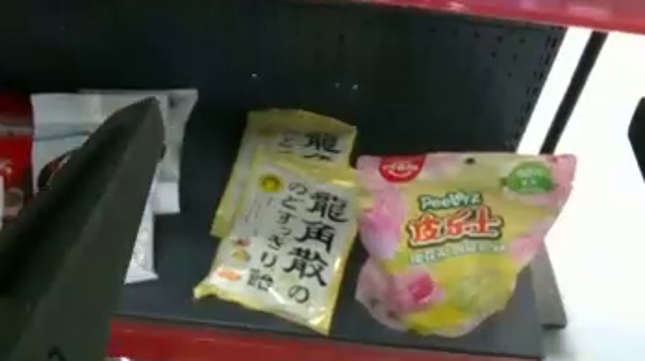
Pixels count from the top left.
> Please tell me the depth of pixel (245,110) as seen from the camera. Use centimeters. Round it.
About 76 cm.
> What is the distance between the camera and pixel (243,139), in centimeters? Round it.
Looks like 71 cm.
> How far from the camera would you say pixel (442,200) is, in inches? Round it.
Maybe 19 in.
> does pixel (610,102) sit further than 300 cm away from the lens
nope
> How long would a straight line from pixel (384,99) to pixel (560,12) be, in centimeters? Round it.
Straight line: 47 cm.
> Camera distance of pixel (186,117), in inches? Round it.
Pixel (186,117) sits about 29 in away.
